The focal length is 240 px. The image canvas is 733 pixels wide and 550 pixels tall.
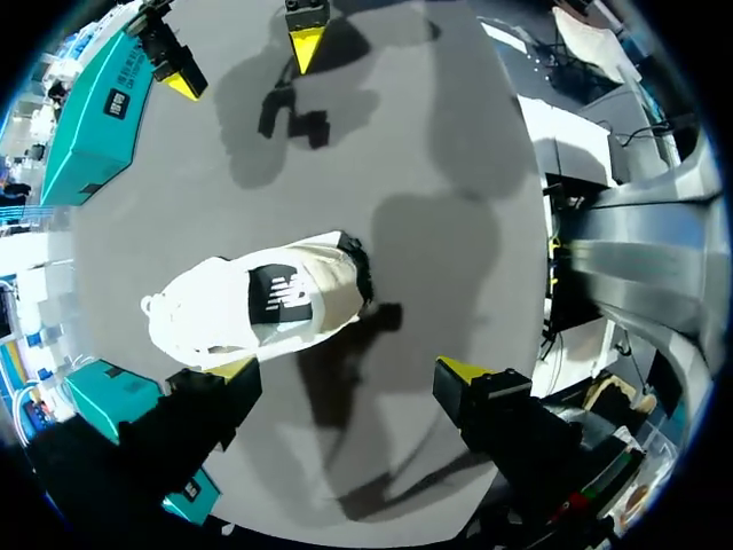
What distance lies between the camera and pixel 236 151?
241 mm

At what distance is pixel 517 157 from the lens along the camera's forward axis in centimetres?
22.3

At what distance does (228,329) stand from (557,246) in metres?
0.67

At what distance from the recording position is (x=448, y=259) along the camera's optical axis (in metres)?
0.24

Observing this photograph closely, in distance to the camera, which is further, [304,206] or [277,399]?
[277,399]

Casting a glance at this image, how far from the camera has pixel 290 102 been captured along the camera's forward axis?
23.0cm

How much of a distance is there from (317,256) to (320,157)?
0.13 metres

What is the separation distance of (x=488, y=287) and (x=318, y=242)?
0.19m

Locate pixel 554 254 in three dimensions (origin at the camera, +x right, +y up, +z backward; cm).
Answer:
(48.0, 4.7, -44.7)

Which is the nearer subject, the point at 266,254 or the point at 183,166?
the point at 266,254

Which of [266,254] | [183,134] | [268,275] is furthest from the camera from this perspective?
[183,134]

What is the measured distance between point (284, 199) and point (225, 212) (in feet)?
0.26

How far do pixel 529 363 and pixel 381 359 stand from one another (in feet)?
0.69

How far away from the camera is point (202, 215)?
25.4 cm

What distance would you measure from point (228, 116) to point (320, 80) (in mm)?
127

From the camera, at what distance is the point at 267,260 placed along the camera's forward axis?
17.1 centimetres

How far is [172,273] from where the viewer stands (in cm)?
26.6

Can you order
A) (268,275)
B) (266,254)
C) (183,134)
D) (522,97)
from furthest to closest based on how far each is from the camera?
1. (522,97)
2. (183,134)
3. (268,275)
4. (266,254)

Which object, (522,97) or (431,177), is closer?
(431,177)

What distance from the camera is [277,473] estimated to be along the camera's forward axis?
1.000ft

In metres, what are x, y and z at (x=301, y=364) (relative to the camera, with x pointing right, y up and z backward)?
(-0.067, -0.108, -0.270)

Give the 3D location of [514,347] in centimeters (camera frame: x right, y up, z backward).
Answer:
(20.0, -9.4, -25.3)

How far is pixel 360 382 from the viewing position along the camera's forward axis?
268 millimetres
